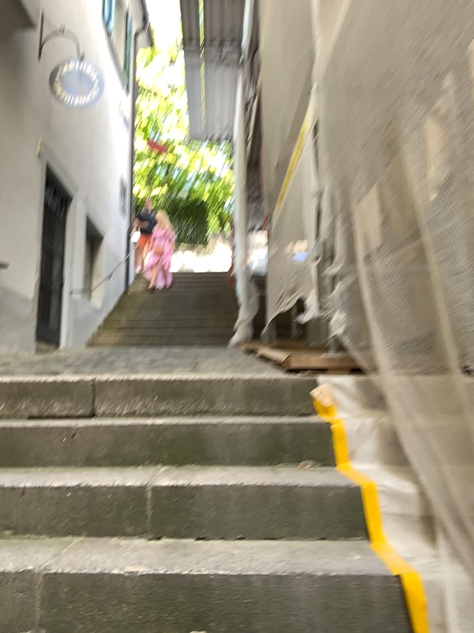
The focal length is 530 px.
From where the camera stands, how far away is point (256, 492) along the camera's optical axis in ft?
5.42

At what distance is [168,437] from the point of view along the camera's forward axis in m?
2.02

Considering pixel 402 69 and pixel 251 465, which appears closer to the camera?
pixel 402 69

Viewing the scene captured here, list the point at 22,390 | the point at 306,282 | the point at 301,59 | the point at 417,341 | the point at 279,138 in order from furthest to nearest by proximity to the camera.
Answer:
the point at 279,138
the point at 301,59
the point at 306,282
the point at 22,390
the point at 417,341

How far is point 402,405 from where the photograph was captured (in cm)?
165

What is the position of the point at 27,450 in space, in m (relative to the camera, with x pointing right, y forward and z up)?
(-0.80, 2.01, -0.51)

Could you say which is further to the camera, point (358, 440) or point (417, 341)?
point (358, 440)

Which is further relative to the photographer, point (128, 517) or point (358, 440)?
point (358, 440)

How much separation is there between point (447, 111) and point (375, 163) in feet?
1.85

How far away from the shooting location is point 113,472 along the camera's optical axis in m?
1.76

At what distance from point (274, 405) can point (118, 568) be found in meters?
1.05

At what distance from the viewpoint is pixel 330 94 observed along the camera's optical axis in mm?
2475

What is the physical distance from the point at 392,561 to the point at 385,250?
38.1 inches

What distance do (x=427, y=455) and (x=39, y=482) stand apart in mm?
1202

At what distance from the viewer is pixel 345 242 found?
226cm

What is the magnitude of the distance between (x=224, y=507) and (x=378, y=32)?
167cm

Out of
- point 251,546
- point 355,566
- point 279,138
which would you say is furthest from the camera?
point 279,138

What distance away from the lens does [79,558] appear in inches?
55.5

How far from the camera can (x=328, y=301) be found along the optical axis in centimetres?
260

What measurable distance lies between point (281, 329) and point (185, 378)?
2294mm

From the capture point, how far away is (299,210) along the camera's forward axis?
3662 millimetres

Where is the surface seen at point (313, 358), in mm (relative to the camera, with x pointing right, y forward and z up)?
(361, 2520, -209)

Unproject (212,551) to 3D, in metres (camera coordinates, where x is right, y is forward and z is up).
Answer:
(-0.07, 1.43, -0.64)
